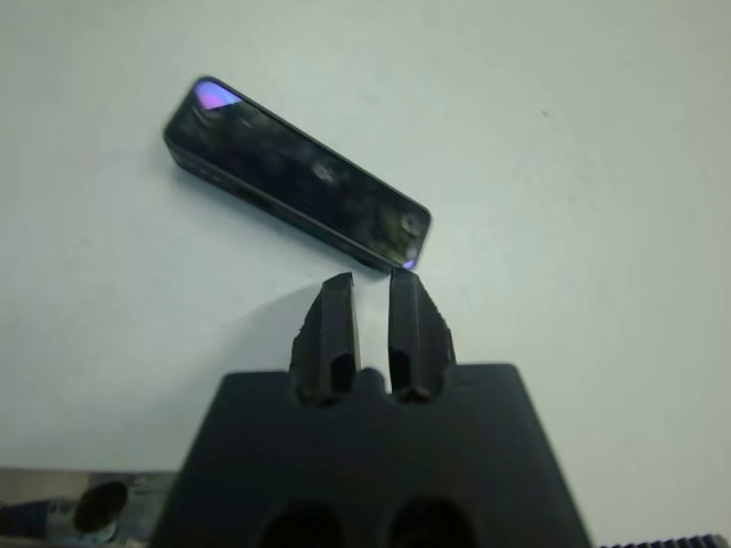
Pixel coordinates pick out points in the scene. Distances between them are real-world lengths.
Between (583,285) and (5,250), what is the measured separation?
9.09 inches

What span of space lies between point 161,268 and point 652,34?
1.195 feet

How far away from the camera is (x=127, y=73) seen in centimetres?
10.8

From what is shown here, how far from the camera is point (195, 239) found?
111 millimetres

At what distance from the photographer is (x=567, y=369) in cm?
16.8

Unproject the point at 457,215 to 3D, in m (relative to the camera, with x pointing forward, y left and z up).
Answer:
(0.153, -0.036, 0.035)

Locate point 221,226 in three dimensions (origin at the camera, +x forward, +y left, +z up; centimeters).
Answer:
(11.4, 5.3, 2.2)

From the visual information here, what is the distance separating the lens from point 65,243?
97 mm

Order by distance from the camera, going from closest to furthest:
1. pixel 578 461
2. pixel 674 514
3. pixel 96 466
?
pixel 96 466
pixel 578 461
pixel 674 514

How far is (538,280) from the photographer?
0.168 meters

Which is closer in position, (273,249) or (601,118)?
(273,249)

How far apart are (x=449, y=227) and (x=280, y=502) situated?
0.423ft

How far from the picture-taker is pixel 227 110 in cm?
10.7

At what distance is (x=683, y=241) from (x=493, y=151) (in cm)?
16.3

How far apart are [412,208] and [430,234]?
21 millimetres

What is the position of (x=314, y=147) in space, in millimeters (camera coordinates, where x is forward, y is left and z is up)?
(118, 22, 50)

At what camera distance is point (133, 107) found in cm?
10.7

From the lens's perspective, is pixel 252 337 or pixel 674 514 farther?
pixel 674 514

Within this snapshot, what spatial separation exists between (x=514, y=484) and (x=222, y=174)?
0.111 metres

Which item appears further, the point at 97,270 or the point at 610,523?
the point at 610,523

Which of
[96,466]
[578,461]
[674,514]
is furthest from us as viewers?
[674,514]

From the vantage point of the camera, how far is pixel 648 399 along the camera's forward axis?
190 mm

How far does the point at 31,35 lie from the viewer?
97 mm
